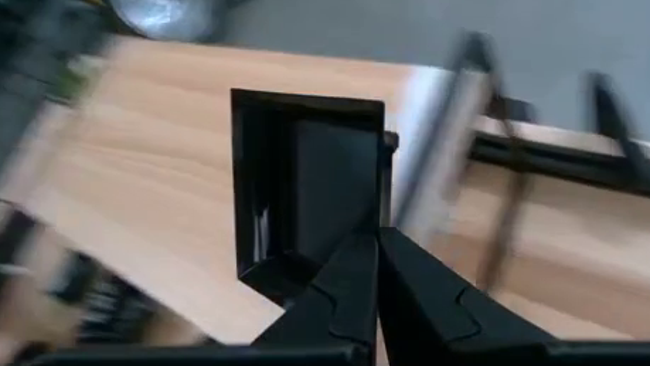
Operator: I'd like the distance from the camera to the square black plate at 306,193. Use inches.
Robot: approx. 5.4 in
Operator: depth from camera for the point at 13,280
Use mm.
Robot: approx. 667 mm
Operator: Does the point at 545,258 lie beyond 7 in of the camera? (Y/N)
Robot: Y
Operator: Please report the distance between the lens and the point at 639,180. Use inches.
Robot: approx. 11.9 in
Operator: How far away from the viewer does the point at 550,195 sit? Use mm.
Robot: approx. 346 mm
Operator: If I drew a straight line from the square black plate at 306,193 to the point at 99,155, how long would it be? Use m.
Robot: approx. 0.339 m
